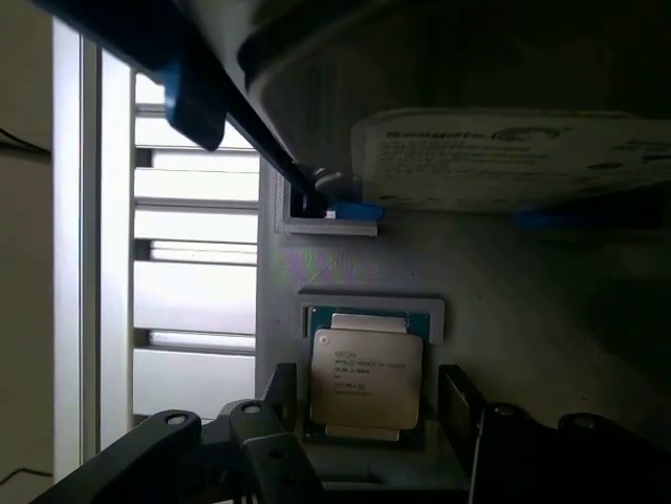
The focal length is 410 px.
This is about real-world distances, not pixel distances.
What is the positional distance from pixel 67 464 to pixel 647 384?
0.249 meters

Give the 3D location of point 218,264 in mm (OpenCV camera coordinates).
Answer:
(-50, 3, 177)

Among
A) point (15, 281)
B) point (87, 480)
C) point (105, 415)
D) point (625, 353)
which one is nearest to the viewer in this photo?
point (87, 480)

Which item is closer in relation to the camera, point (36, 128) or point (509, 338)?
point (509, 338)

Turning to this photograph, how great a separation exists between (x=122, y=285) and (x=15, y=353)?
0.300 meters

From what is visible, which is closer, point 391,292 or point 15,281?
point 391,292

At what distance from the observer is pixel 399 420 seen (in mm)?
155

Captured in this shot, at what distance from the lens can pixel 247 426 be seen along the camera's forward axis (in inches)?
3.79

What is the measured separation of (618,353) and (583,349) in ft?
0.045

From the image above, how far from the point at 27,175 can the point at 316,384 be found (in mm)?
408

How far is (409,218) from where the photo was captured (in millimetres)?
165

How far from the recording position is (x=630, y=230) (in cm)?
16.0

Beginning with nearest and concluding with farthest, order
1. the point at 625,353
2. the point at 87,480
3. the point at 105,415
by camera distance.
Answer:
1. the point at 87,480
2. the point at 625,353
3. the point at 105,415

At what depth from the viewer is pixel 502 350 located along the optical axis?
16.6 cm

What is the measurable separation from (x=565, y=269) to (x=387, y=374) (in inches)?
3.24

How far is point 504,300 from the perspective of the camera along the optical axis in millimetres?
165

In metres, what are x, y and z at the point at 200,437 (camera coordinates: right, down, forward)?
(-0.032, 0.043, 0.097)

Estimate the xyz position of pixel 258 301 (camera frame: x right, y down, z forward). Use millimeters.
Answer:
(-31, 19, 170)

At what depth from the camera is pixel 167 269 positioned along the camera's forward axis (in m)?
0.178

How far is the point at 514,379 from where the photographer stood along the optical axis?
0.548 ft

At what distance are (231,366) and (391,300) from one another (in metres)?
0.077

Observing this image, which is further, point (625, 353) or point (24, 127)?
point (24, 127)

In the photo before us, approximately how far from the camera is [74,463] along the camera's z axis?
18.3 cm
